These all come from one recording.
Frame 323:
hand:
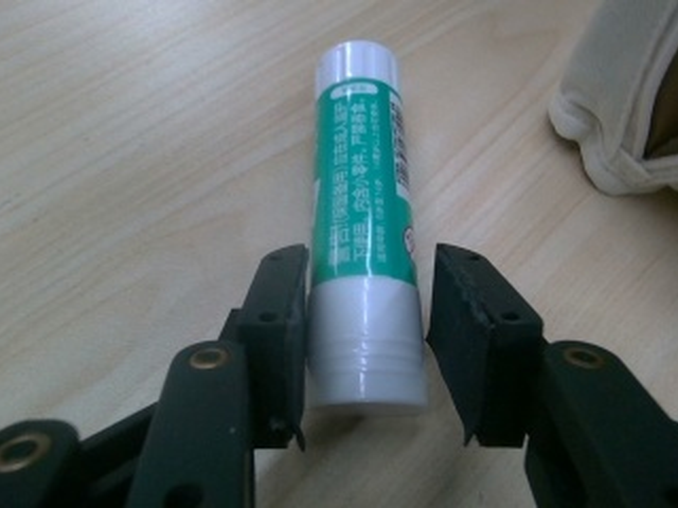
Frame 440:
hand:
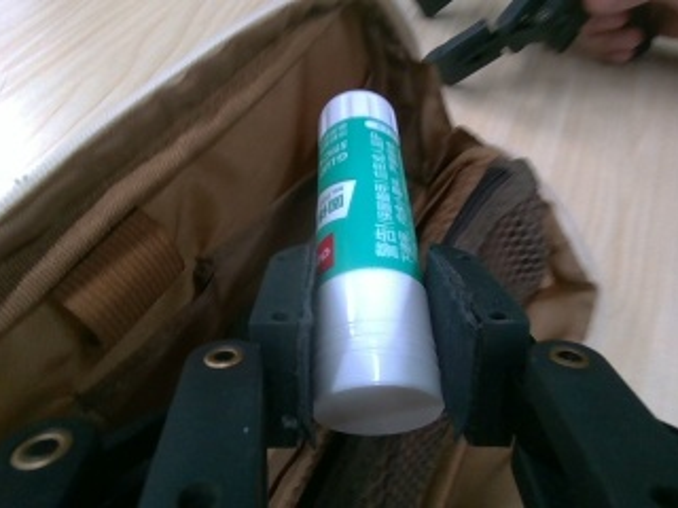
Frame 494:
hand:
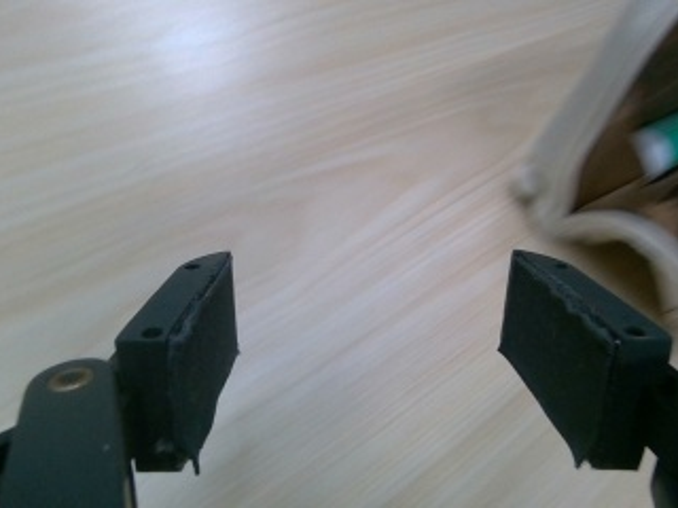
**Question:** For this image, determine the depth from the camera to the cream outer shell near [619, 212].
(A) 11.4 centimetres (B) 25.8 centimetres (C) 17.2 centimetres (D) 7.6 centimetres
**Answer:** (C)

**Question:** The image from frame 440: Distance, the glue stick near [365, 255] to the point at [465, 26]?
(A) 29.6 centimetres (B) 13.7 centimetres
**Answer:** (A)

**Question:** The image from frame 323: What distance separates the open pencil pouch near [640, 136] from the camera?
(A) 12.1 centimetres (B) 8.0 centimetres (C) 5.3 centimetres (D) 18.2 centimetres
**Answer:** (A)

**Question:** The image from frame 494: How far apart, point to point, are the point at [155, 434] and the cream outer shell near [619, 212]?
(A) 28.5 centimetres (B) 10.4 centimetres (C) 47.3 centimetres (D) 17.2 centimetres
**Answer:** (D)

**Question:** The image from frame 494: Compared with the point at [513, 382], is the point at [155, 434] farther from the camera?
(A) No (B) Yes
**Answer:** (A)

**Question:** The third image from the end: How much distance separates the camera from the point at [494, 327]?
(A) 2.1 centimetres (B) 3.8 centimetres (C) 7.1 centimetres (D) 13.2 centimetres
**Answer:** (C)

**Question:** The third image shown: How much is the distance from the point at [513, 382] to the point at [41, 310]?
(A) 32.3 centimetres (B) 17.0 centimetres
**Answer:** (B)

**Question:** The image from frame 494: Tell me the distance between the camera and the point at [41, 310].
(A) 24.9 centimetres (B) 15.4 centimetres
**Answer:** (B)

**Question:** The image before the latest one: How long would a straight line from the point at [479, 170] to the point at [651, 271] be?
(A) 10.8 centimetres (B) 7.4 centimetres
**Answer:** (A)

